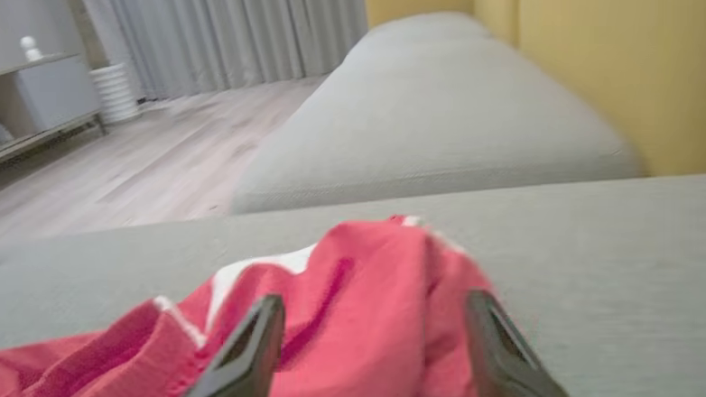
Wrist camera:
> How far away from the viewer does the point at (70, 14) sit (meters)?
3.226 meters
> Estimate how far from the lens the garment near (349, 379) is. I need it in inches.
5.4 inches
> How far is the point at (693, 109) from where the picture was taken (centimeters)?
49.7 centimeters
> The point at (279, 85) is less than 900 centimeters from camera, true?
Yep
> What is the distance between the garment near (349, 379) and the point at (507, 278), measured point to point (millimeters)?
157 millimeters
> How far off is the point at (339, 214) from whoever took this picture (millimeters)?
404 millimeters
